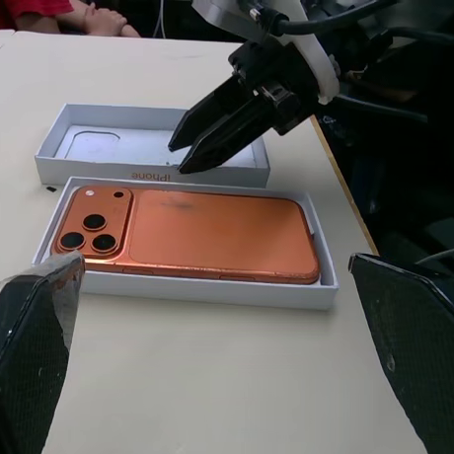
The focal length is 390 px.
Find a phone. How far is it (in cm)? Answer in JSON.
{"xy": [138, 231], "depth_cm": 24.8}
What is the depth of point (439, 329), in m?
0.068
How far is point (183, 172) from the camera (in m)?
0.294
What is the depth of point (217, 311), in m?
0.222
